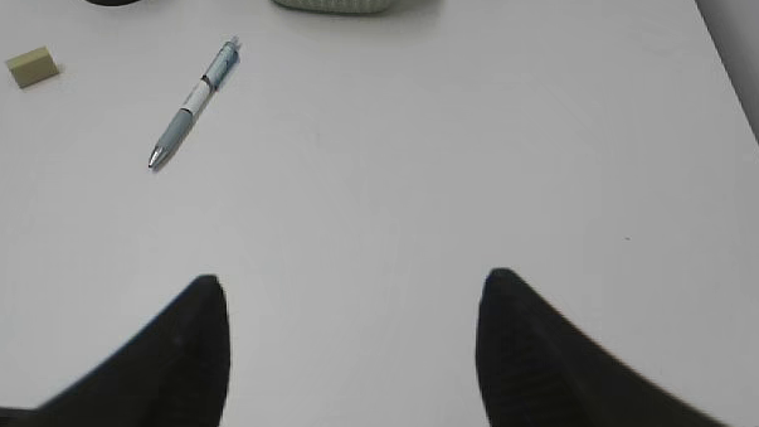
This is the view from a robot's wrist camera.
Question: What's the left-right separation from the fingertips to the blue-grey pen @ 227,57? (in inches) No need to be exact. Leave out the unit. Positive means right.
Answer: -4

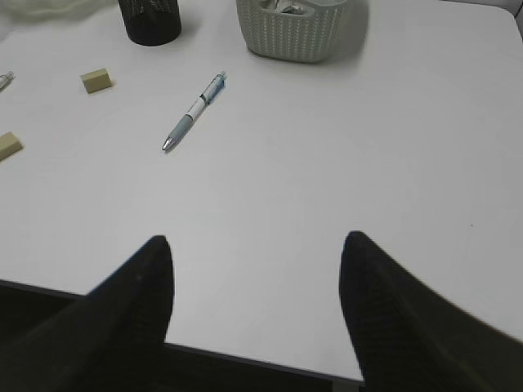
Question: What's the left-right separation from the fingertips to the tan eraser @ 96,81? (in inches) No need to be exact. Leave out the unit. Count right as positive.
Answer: -8

